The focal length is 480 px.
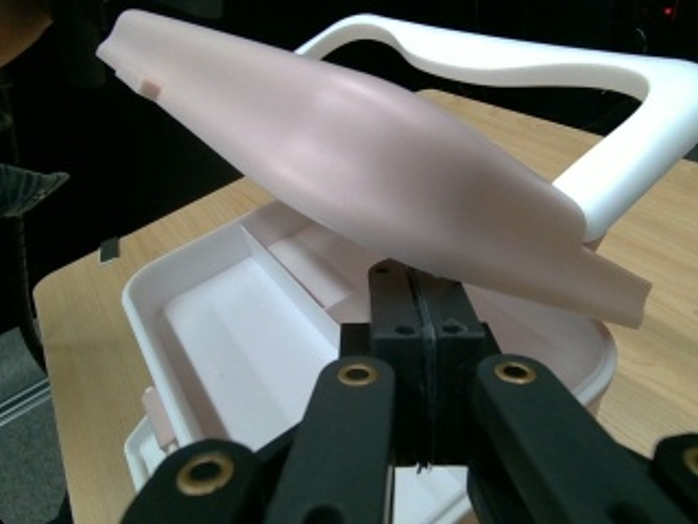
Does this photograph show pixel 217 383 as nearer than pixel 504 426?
No

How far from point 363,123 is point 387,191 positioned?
0.012 metres

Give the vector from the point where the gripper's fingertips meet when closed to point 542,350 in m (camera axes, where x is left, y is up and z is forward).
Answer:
(-0.070, -0.032, 0.091)

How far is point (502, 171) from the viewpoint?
83 millimetres

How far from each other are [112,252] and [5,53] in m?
0.307

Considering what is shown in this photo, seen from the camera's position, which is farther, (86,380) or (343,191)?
(86,380)

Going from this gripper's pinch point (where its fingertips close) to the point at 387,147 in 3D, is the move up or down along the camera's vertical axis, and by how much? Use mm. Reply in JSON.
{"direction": "up", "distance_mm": 25}

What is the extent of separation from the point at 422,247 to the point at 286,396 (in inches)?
6.29

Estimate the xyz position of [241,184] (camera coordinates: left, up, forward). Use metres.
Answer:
(0.139, 0.101, 0.623)

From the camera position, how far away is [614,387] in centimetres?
29.8

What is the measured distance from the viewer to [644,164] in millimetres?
104

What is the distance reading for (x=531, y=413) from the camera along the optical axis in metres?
0.060

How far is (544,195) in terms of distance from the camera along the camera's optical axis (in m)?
0.087

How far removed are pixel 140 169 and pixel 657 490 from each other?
1203 mm

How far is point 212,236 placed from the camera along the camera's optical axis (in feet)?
0.957

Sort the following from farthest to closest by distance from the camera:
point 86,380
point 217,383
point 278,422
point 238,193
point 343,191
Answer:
point 238,193, point 86,380, point 217,383, point 278,422, point 343,191

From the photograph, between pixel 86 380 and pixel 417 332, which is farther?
pixel 86 380

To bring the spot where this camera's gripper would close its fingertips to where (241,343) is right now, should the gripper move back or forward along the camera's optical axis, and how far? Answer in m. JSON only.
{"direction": "forward", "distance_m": 0.142}

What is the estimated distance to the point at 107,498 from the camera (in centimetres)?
31.9

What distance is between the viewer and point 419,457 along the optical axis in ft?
0.269

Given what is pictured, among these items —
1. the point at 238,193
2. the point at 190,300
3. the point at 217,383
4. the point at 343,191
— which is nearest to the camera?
the point at 343,191

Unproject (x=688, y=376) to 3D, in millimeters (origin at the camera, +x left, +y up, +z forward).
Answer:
(-217, -73, 292)

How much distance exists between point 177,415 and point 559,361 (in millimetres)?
157

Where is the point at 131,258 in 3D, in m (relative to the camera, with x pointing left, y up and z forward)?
(0.243, 0.004, 0.542)

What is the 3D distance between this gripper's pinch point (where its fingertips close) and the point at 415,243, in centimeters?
3.1

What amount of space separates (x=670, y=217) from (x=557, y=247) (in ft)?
1.297

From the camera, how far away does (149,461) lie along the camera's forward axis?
32.4cm
